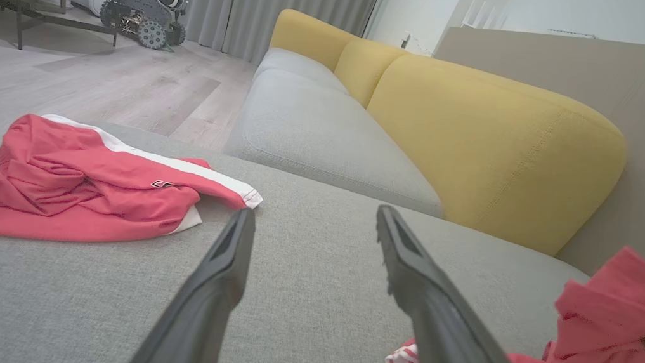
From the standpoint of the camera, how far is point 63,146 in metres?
0.305

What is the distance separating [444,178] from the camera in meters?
0.913

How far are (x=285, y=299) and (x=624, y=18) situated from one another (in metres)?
1.598

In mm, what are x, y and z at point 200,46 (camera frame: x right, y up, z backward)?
(-1303, 1444, -3277)

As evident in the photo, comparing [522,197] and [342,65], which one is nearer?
[522,197]

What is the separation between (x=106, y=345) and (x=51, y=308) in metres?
0.047

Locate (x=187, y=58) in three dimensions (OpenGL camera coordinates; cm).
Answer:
(-112.4, 102.3, -255.7)

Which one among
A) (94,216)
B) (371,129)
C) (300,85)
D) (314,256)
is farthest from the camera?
(300,85)

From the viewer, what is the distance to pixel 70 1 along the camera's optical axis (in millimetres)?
2529

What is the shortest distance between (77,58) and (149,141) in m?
1.704

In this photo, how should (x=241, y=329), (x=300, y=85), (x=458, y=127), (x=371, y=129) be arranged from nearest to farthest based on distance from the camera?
1. (x=241, y=329)
2. (x=458, y=127)
3. (x=371, y=129)
4. (x=300, y=85)

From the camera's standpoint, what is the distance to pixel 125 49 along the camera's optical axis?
2.143m

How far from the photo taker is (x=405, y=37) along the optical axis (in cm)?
233.3

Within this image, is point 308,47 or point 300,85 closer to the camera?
point 300,85

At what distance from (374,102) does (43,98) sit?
1.440 m

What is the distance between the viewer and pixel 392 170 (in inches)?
31.62

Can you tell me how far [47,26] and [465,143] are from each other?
256.5cm

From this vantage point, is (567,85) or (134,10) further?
(134,10)

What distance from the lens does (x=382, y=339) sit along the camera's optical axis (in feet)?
0.892

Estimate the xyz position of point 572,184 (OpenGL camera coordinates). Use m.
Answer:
(0.585, -0.008, -0.725)

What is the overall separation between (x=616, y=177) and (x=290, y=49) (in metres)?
2.537

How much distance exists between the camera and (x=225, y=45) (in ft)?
11.233

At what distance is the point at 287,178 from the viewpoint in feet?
1.625
